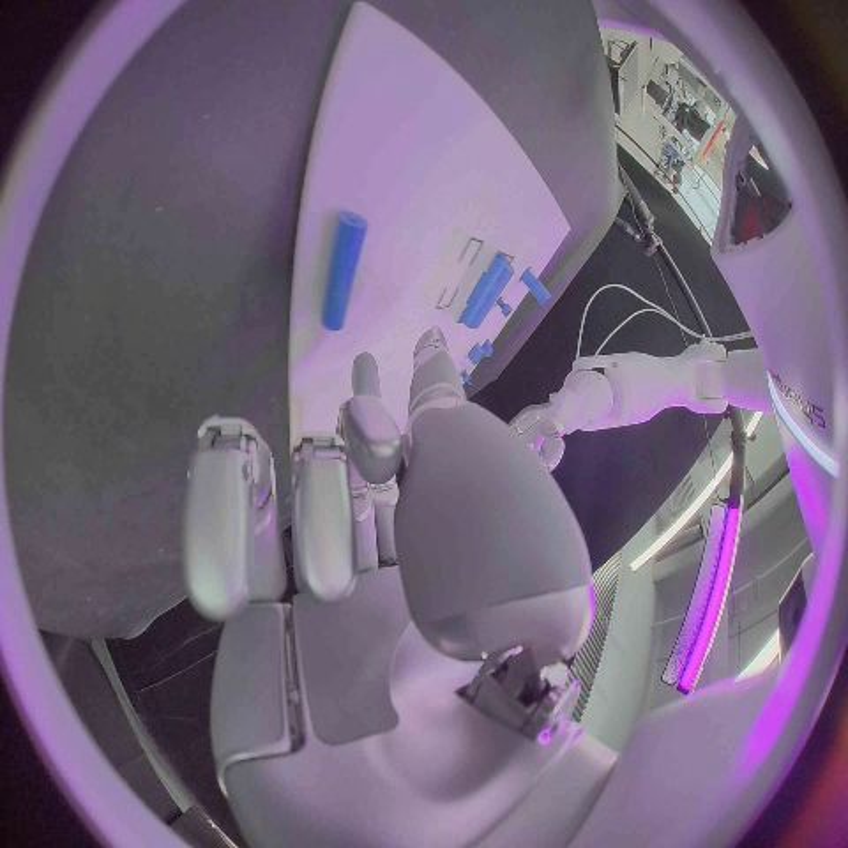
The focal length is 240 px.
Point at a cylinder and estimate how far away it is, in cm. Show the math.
Pixel: (345, 269)
Edges: (331, 329), (353, 215)
Apparent size = sqrt((353 - 331)**2 + (329 - 215)**2) = 116 px
Actual size ~ 4.7 cm
Distance = focal length * actual size / apparent size = 240 * 4.7 / 116 = 9.7 cm
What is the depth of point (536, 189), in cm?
15.9
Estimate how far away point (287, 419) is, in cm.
17.2
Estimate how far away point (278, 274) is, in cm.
9.4
